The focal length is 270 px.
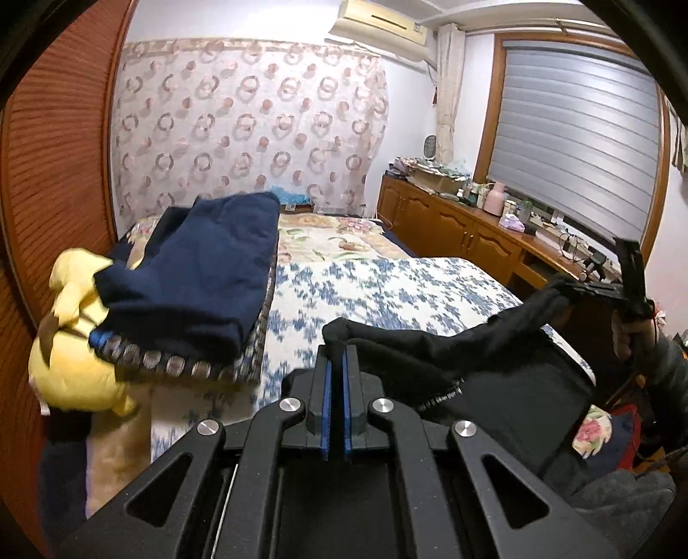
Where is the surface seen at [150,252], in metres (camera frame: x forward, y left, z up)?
(0.305, 0.265, 0.053)

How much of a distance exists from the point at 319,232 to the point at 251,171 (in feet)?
3.053

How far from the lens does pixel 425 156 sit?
2.160m

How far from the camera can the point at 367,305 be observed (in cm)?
39.0

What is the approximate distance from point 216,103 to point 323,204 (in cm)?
118.7

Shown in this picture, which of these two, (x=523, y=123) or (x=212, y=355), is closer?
(x=212, y=355)

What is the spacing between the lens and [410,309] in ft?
1.314

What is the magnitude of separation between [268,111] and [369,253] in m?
1.346

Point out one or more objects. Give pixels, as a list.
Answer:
- black garment (473, 344)
- yellow plush toy (73, 344)

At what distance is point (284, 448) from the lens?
0.200 ft

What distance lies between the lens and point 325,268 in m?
0.465

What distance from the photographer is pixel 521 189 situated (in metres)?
1.451

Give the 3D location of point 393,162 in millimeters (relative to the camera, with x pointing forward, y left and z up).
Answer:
(2159, -486, 1136)

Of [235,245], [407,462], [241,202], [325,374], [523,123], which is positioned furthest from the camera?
[523,123]

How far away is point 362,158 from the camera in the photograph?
1990 millimetres

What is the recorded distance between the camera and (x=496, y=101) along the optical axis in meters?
1.381

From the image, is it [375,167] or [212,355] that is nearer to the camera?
[212,355]

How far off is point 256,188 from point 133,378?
1.893 meters
